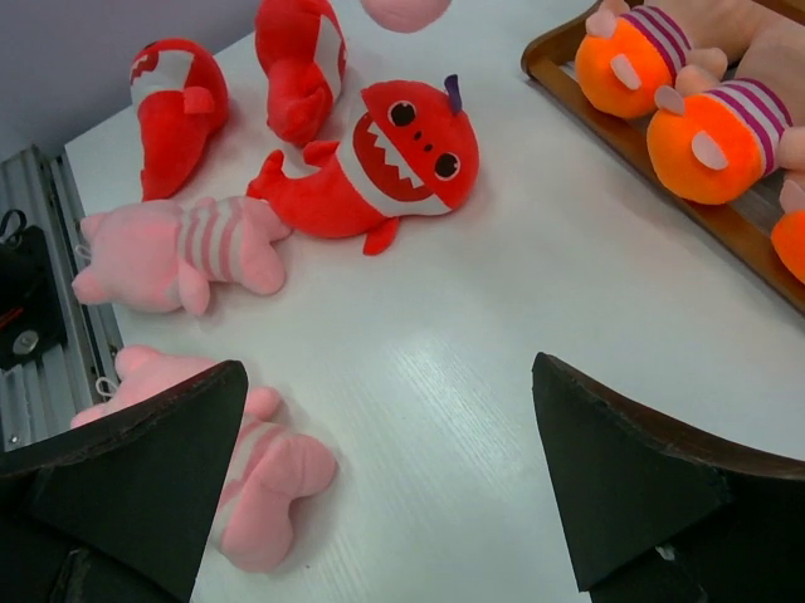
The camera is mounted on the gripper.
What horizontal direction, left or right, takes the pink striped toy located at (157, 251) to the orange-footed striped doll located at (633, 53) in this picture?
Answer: right
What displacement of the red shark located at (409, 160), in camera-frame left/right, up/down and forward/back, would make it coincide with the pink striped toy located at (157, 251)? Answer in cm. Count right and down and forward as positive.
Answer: (-22.3, 7.4, 2.2)
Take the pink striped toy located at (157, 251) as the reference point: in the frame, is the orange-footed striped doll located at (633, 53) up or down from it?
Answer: up
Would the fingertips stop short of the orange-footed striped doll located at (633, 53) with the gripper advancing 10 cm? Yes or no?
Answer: yes
